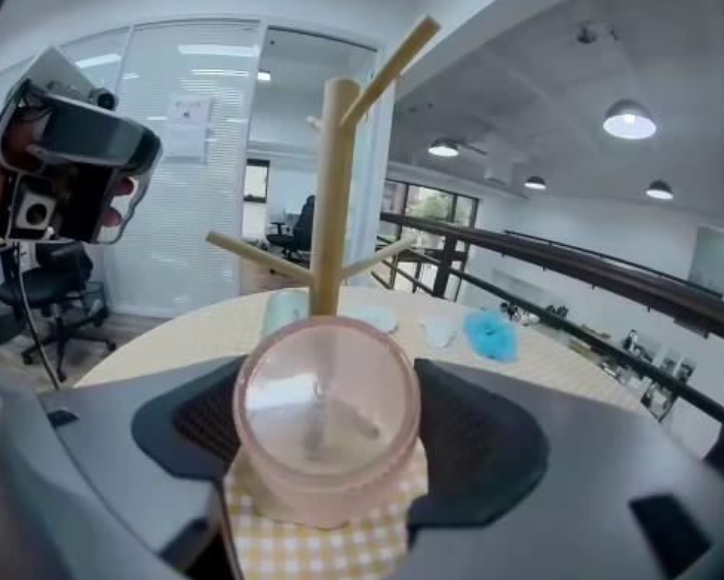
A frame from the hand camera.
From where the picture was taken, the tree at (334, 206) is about 4.9 inches away.
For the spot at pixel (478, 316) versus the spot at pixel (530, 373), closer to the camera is the spot at pixel (530, 373).
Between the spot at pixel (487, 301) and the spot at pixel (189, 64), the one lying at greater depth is the spot at pixel (487, 301).
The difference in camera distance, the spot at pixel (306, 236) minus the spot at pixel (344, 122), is 116.3 inches.
